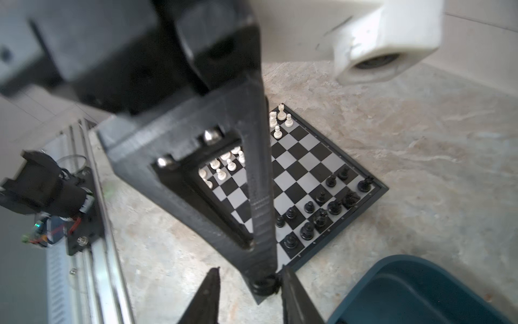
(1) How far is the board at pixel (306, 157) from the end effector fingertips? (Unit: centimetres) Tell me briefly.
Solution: About 26.6 cm.
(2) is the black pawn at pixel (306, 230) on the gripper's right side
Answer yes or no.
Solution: Yes.
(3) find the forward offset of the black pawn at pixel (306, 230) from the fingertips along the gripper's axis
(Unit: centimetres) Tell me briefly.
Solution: 14.2 cm from the fingertips.
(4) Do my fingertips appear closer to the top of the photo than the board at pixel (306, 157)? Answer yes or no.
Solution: No.
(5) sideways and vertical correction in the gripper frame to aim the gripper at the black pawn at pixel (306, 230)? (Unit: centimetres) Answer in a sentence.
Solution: Shift 8.6 cm right and 10.1 cm down.
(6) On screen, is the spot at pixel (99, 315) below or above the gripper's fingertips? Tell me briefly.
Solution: In the 2D image, the spot at pixel (99, 315) is below the gripper's fingertips.
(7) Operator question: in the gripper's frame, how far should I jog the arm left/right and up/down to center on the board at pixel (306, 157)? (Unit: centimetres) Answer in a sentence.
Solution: Move the gripper 10.6 cm right and 3.3 cm down.
